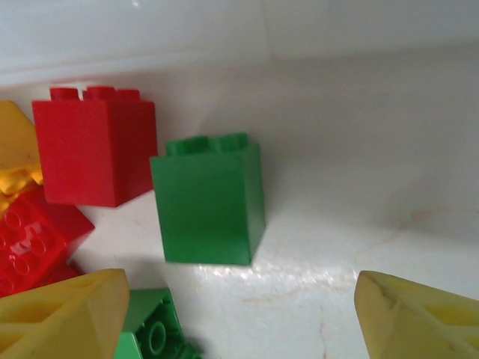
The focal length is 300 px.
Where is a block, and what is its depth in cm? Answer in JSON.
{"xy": [206, 179], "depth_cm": 9.3}
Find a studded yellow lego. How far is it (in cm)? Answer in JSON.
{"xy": [20, 170], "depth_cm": 12.5}
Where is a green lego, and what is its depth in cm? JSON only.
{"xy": [152, 336], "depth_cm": 13.6}
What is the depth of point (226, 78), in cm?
11.6
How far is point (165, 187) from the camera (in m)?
0.10
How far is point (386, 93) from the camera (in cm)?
10.4
